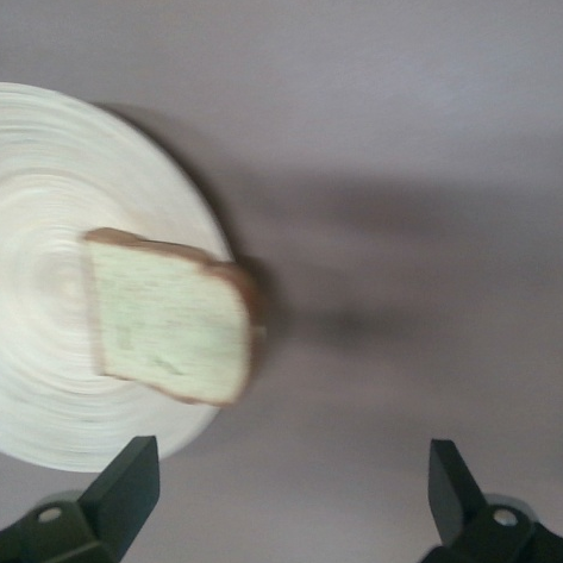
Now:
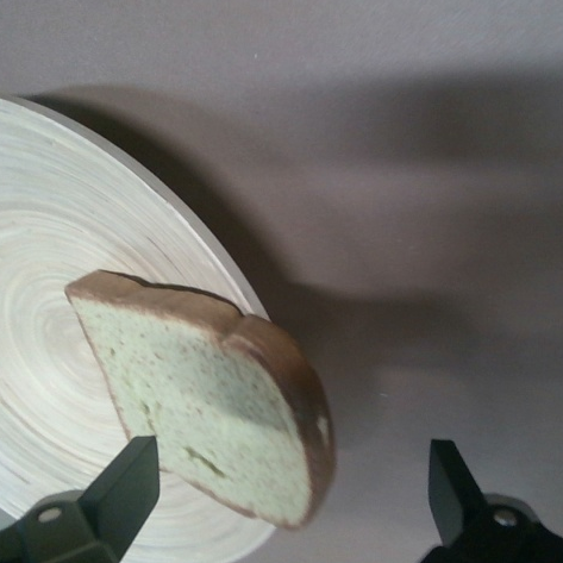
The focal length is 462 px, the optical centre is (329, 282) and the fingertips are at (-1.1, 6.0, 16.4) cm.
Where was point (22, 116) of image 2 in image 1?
[97, 117]
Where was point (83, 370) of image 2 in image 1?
[65, 305]
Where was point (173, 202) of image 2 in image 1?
[189, 187]
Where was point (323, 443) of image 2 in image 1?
[261, 342]
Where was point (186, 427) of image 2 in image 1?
[158, 338]
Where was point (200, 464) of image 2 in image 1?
[162, 367]
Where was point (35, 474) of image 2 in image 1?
out of view
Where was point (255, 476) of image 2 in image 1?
[208, 369]
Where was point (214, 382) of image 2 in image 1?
[195, 300]
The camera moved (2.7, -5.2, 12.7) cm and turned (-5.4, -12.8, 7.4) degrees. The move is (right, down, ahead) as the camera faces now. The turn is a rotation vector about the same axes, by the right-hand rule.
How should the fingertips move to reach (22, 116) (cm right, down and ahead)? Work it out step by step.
Same point in image 1: (97, 117)
Lens distortion: small
With the camera's turn undone = (97, 117) rotated by (5.4, 12.8, -7.4) degrees = (189, 107)
Shift in x = 189 - 22 = 167 px
Pixels from centre = 189 - 329 = -140 px
Depth = (focal length · move right - pixels from centre · move ahead) / shift = (462 · 2.7 - (-140) · 12.7) / 167 = (1247.4 - (-1778)) / 167 = 3025.4 / 167 = 18.1 cm
Right of the camera ≈ -12.2 cm
Down from the camera ≈ -6.6 cm
From the fingertips = (right, down, depth) - fingertips = (-12.2, -6.6, 18.1) - (-1.1, 6.0, 16.4) = (-11.1, -12.6, 1.7) cm
Is that point where the fingertips would close? no
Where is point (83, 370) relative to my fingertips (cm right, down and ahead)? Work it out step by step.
Same point in image 1: (65, 305)
Lens distortion: small
With the camera's turn undone = (65, 305) rotated by (5.4, 12.8, -7.4) degrees = (190, 286)
Shift in x = 190 - 83 = 107 px
Pixels from centre = 190 - 329 = -139 px
Depth = (focal length · move right - pixels from centre · move ahead) / shift = (462 · 2.7 - (-139) · 12.7) / 107 = (1247.4 - (-1765.3)) / 107 = 3012.7 / 107 = 28.2 cm
Right of the camera = (x - centre x) · depth / focal length = (83 - 329) · 28.2 / 462 = -15.0 cm
Down from the camera = (y - centre y) · depth / focal length = (370 - 282) · 28.2 / 462 = 5.4 cm
From the fingertips = (right, down, depth) - fingertips = (-15.0, 5.4, 28.2) - (-1.1, 6.0, 16.4) = (-13.9, -0.6, 11.8) cm
Is that point where the fingertips would close? no
